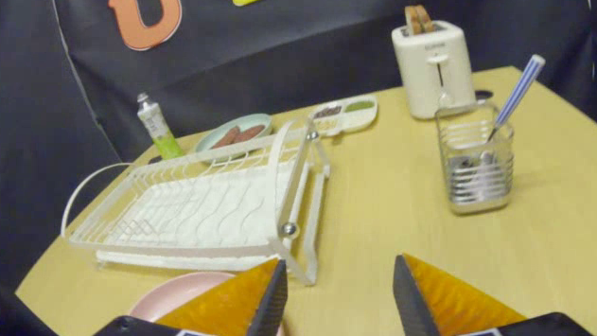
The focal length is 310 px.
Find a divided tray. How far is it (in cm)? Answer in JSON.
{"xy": [345, 114], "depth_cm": 68.7}
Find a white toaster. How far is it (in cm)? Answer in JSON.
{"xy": [433, 64], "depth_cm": 49.1}
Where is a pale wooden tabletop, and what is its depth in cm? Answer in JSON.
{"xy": [580, 239], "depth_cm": 22.1}
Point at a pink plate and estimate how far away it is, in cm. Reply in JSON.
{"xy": [173, 294], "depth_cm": 27.6}
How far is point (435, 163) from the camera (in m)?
0.440
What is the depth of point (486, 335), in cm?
6.3
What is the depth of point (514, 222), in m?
0.283
